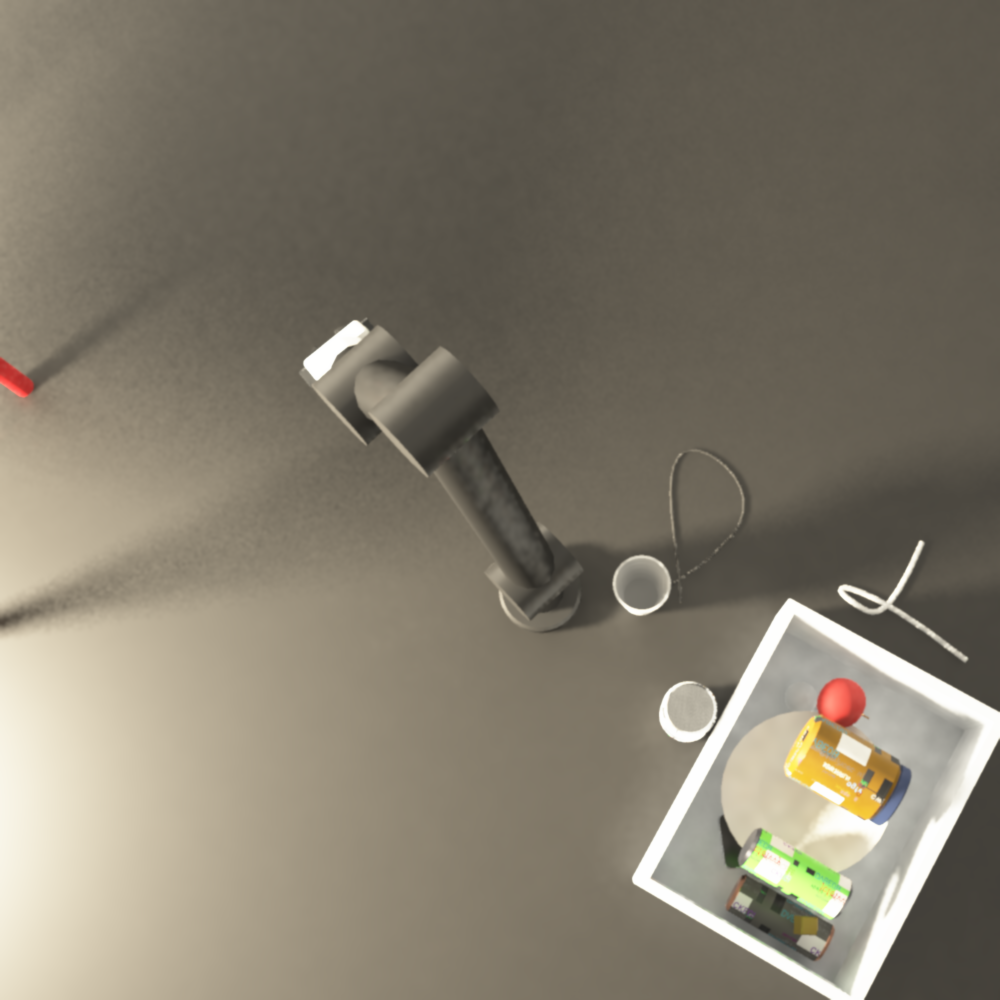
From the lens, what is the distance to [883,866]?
2.072 metres

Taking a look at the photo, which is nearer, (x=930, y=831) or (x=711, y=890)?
(x=930, y=831)

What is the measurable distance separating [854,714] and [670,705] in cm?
22.9

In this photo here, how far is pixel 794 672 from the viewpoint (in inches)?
83.88

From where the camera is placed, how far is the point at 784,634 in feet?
7.026

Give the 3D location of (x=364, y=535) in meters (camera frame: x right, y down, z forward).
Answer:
(-0.189, 0.050, 2.215)

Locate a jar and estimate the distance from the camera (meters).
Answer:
(688, 711), 1.999 meters

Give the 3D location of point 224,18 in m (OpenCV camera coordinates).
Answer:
(-0.415, -0.726, 2.391)

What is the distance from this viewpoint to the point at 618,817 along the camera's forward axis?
6.931 feet

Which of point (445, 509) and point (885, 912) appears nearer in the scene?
point (885, 912)

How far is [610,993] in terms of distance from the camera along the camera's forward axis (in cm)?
206.8

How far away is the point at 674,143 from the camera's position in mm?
2298

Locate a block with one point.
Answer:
[805,925]

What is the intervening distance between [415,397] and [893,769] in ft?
2.699

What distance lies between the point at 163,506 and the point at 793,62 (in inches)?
43.83

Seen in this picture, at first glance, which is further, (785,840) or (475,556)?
(475,556)

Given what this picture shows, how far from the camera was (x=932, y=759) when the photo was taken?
209.5cm

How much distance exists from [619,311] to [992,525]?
592 mm

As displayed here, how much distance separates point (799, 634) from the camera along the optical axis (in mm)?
2102
